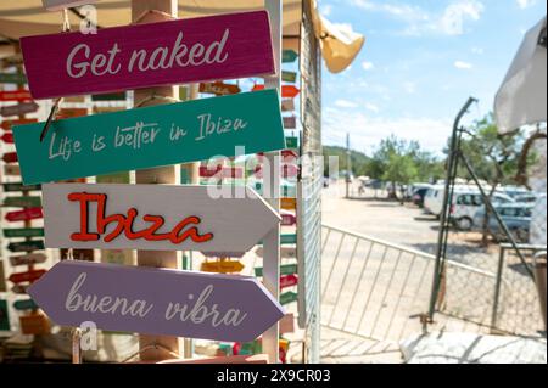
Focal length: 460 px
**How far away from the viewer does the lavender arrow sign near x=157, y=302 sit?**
The depth is 57.7 centimetres.

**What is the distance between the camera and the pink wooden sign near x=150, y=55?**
That's 56.9 centimetres.

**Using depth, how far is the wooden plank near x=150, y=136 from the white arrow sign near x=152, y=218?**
Around 10.2 centimetres, point to point.

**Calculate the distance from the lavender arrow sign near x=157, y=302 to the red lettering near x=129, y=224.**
10.4 centimetres

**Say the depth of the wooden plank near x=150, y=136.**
Maybe 56.9 centimetres.

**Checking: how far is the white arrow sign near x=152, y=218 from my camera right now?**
Approximately 57.0 centimetres.

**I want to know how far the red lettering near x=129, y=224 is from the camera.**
It's roughly 57.2 centimetres from the lens.

